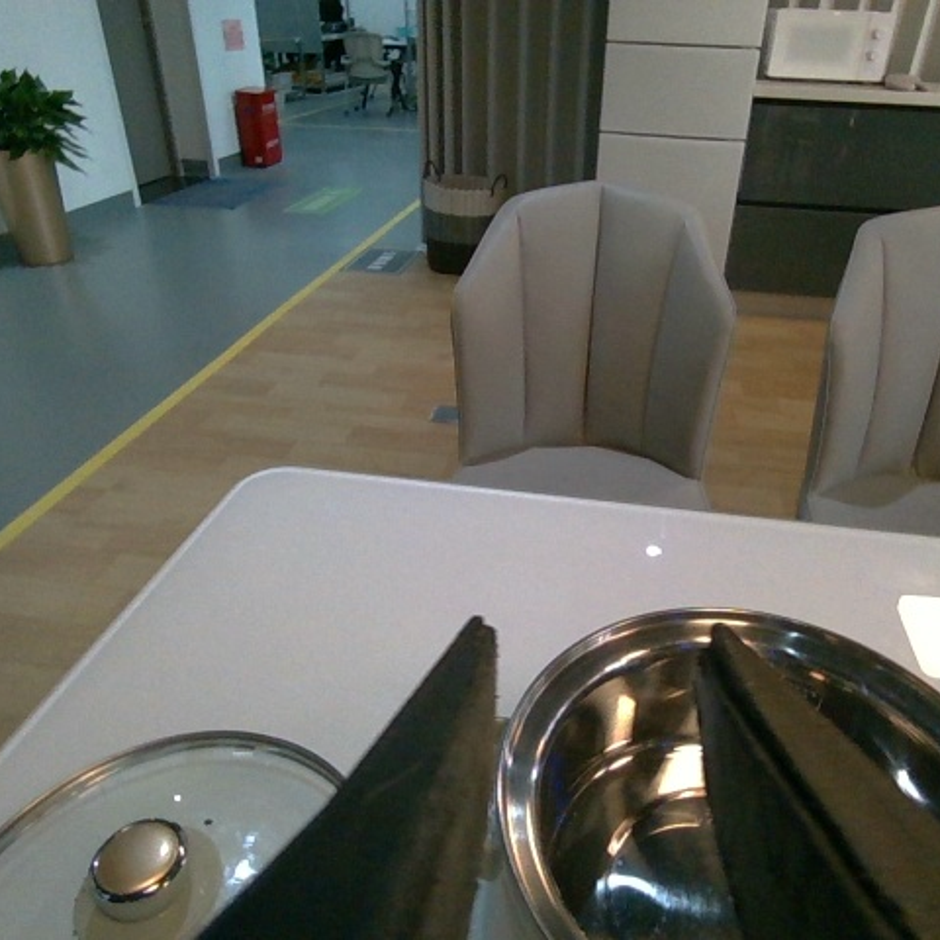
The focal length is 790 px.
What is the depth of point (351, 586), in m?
0.69
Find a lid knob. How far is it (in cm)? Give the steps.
Pixel: (136, 866)
Endpoints: (91, 870), (181, 870)
Span in the image = 181 − 91 = 90 px
Physical span ≈ 4.2 cm
Distance from the camera = focal length × physical span ÷ span in the image = 790 × 4.2 ÷ 90 = 36.9 cm
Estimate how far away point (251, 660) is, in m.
0.60
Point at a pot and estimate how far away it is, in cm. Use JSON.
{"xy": [606, 846], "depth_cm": 41.7}
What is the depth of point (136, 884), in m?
0.36
